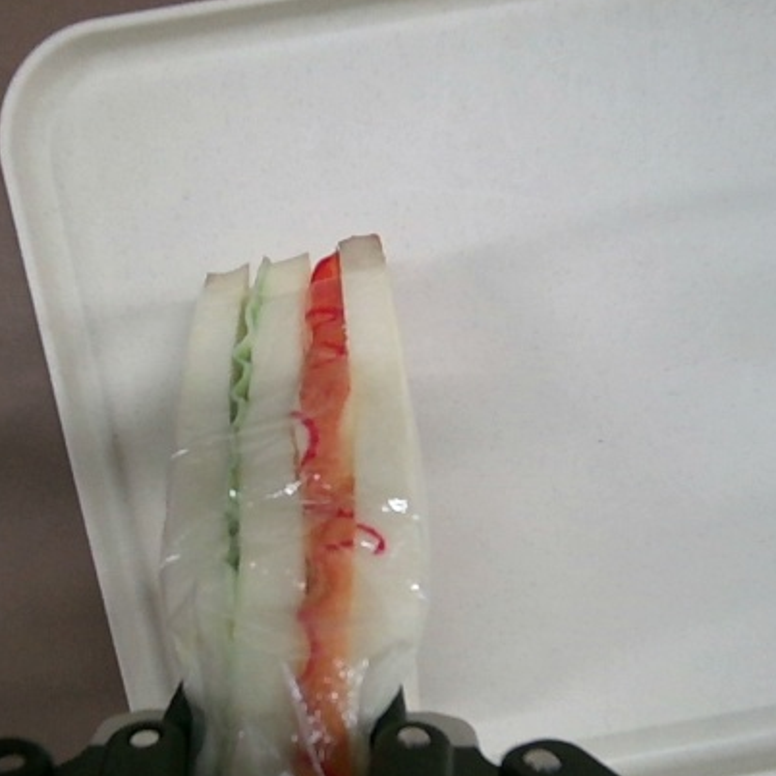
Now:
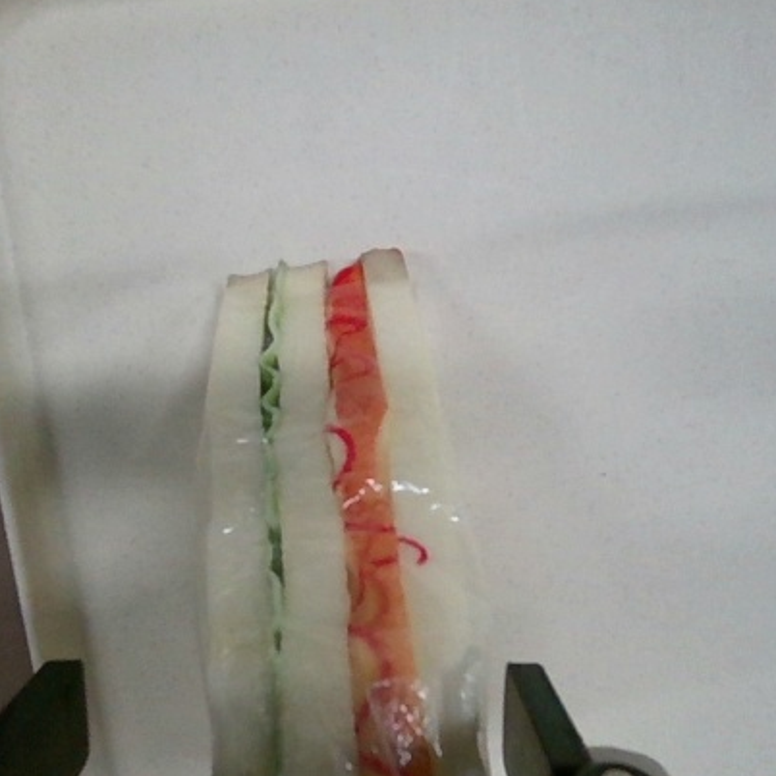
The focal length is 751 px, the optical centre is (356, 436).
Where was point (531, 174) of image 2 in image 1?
[519, 183]
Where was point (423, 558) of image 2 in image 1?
moved
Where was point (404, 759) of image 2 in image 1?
moved
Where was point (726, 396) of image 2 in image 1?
[704, 365]
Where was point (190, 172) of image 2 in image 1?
[224, 201]
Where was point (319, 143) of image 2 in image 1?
[334, 169]
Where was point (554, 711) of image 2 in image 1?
on the gripper
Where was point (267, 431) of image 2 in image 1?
moved
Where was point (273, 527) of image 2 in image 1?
moved
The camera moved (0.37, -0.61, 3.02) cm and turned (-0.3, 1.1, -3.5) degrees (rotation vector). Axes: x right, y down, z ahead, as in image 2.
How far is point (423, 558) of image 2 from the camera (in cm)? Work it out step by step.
Same point in image 1: it moved, so can't triangulate
Depth ≈ 14.7 cm
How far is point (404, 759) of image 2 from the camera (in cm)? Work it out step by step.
Same point in image 1: it moved, so can't triangulate
Depth ≈ 12.6 cm
